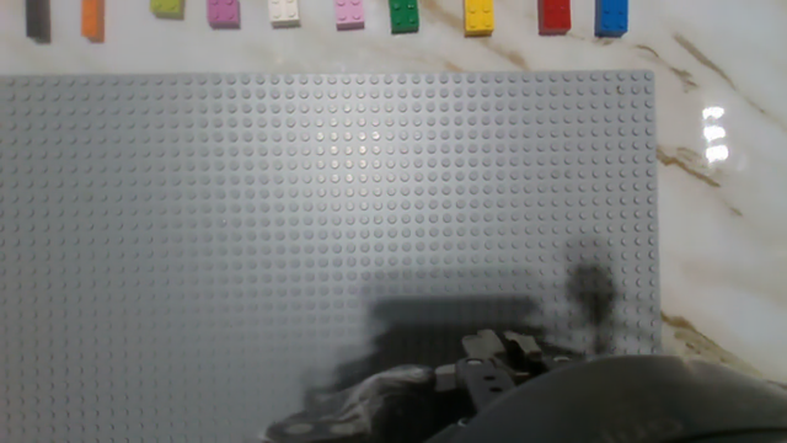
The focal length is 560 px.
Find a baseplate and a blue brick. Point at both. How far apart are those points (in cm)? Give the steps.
Baseplate: at (272, 228), depth ≈ 31.5 cm
Blue brick: at (612, 31), depth ≈ 32.1 cm
Gap in the image plane ≈ 22.5 cm
Depth gap = 32.1 - 31.5 = 0.6 cm
Distance = √(gap in the image plane² + depth gap²) = √(22.5² + 0.6²) = 22.5 cm
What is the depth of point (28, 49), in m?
0.307
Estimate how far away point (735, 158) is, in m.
0.332
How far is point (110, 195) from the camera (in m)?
0.310
